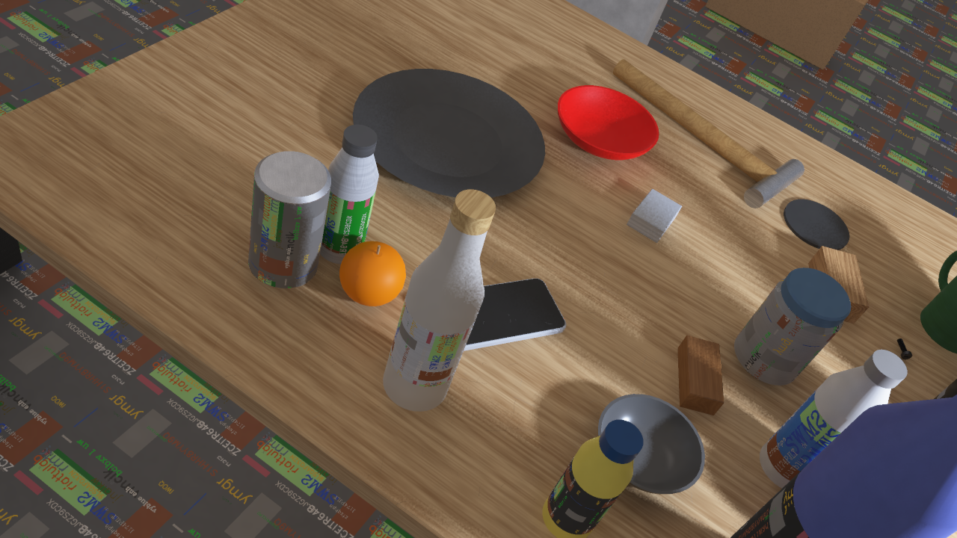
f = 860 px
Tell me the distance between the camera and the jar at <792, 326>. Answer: 32.3 in
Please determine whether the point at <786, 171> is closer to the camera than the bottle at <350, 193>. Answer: no
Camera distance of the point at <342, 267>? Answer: 31.5 in
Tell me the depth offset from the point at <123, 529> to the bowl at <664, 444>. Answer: -27.1 in
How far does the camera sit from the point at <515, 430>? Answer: 30.4 in
